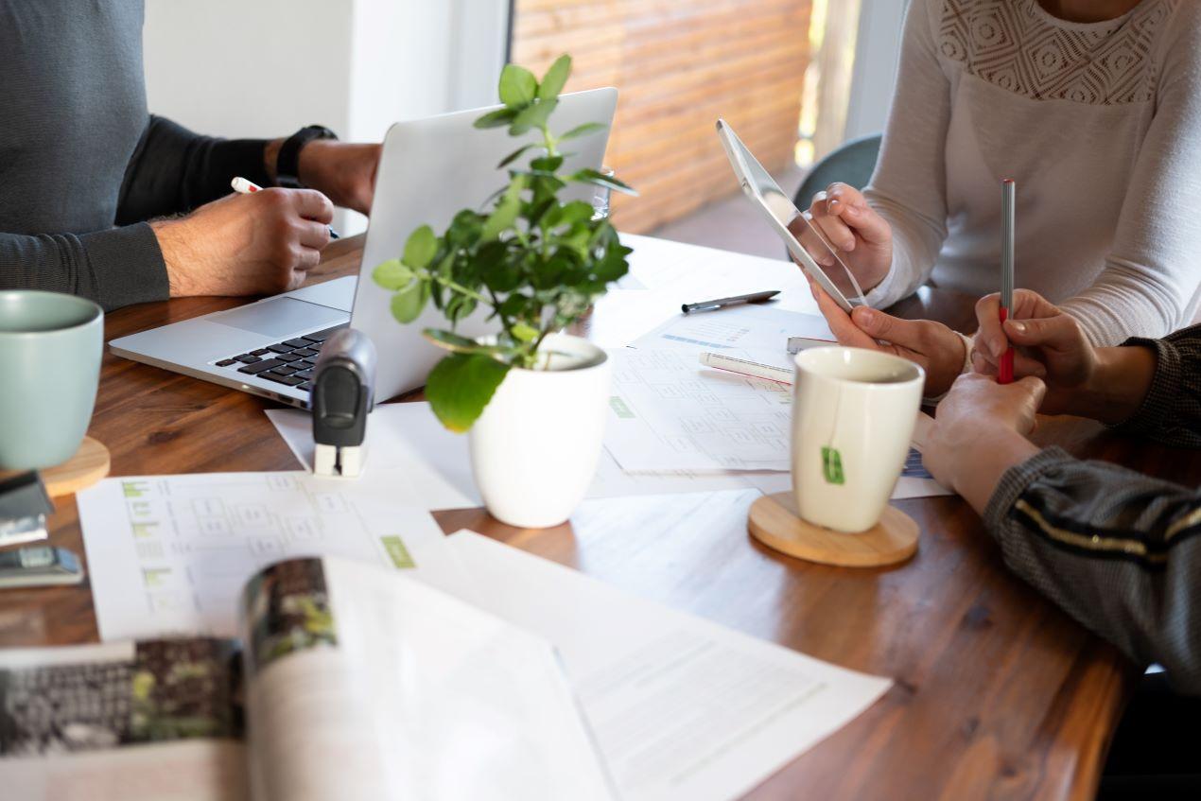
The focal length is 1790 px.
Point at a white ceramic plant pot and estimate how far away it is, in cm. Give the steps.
Location: (543, 435)
Opposite edges: (507, 521), (582, 339)
Apparent span = √((582 - 507)² + (521 - 339)²) = 197 px
True span ≈ 12.4 cm
Distance from the camera = focal length · true span / apparent span = 1790 · 12.4 / 197 = 112.7 cm
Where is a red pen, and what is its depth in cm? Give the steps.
Location: (1006, 269)
Opposite edges: (1004, 382), (1009, 178)
Apparent span = √((1009 - 1004)² + (382 - 178)²) = 204 px
True span ≈ 15.3 cm
Distance from the camera = focal length · true span / apparent span = 1790 · 15.3 / 204 = 134.2 cm
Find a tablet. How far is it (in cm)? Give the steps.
Location: (784, 217)
Opposite edges: (717, 120), (854, 305)
Apparent span = √((854 - 717)² + (305 - 120)²) = 230 px
True span ≈ 18.4 cm
Distance from the camera = focal length · true span / apparent span = 1790 · 18.4 / 230 = 143.2 cm
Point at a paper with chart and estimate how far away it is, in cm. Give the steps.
Location: (230, 541)
Opposite edges: (89, 559), (435, 523)
Apparent span = √((435 - 89)² + (559 - 523)²) = 348 px
True span ≈ 21.5 cm
Distance from the camera = focal length · true span / apparent span = 1790 · 21.5 / 348 = 110.6 cm
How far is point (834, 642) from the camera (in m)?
1.059
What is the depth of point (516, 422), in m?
1.117
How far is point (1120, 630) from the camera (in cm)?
106.7
